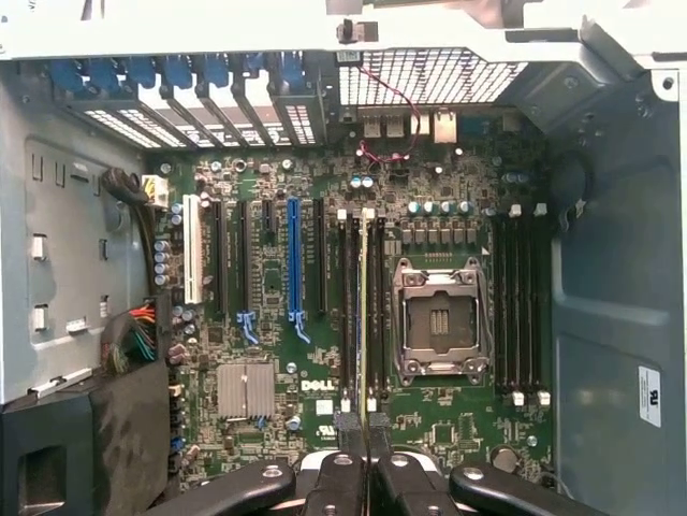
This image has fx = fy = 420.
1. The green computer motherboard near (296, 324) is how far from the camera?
32.9 centimeters
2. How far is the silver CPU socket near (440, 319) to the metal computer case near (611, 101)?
18.7 centimeters
